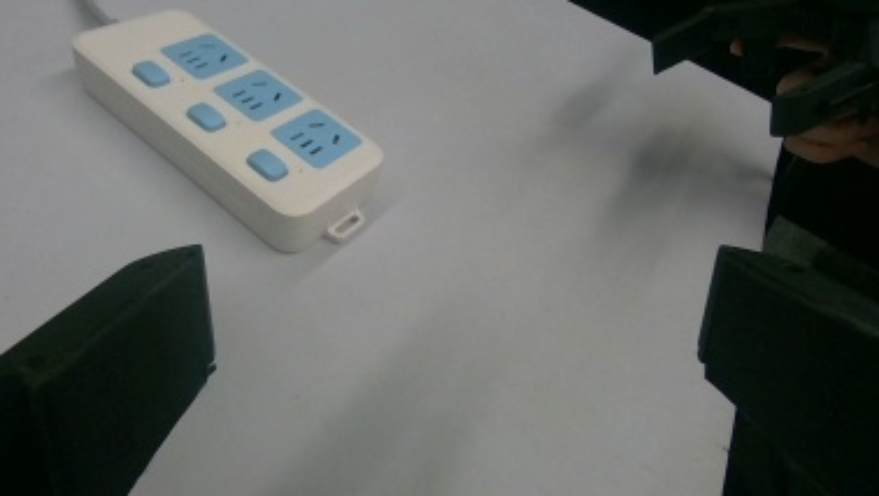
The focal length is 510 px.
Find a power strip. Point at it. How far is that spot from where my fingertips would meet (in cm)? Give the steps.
Where the fingertips would meet: at (452, 262), depth ≈ 11.4 cm
Power strip: at (266, 150), depth ≈ 23.7 cm
Ahead = object depth - fingertip depth = 23.7 - 11.4 = 12.3 cm
Right of the fingertips ≈ -7.7 cm
Down from the fingertips ≈ -4.4 cm
Straight-line distance = sqrt(ahead^2 + right^2 + down^2) = sqrt(12.3^2 + (-7.7)^2 + (-4.4)^2) = 15.2 cm
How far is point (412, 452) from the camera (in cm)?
19.5
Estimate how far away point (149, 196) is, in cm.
24.1
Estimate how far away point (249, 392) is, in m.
0.195
